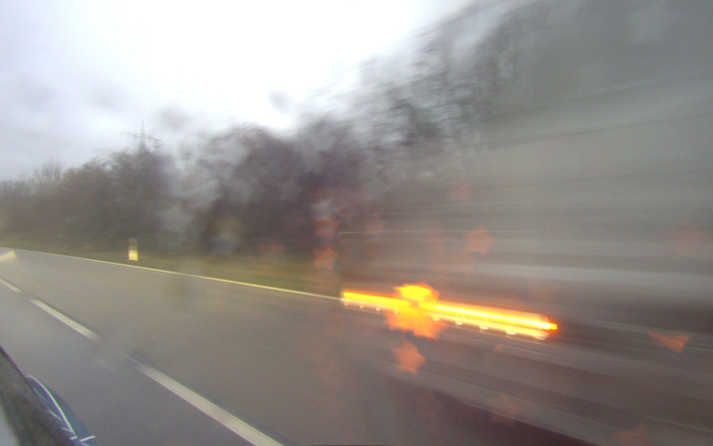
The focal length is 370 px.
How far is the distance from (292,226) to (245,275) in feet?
19.5

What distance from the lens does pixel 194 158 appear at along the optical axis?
23.2 m

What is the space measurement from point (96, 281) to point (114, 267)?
4.63m

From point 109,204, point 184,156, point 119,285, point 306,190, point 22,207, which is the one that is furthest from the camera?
point 22,207

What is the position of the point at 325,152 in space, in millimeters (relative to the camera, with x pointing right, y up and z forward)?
(-1041, 2726, 14931)

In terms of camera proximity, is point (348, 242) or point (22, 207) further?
point (22, 207)

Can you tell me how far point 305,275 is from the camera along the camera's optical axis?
1214 cm

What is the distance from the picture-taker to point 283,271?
13007mm

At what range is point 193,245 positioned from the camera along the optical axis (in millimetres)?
20126

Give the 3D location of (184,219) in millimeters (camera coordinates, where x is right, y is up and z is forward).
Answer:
(-9999, 156, 22169)

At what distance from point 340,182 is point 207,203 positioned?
9.94 meters

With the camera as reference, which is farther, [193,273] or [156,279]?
[193,273]

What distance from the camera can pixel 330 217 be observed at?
16.4 m

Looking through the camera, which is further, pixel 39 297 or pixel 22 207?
pixel 22 207

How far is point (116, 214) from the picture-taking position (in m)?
31.7

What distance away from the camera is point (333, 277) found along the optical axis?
11.5 metres

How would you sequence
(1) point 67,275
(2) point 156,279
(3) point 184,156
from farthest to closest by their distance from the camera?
(3) point 184,156
(1) point 67,275
(2) point 156,279

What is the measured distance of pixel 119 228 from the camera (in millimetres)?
27076

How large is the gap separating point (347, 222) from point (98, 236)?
2636cm

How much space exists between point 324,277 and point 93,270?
9647 millimetres

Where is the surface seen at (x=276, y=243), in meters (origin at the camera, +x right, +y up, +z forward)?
(-3.23, -0.90, 16.09)

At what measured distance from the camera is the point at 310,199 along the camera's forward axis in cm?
1895

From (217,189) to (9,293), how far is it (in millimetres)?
13931
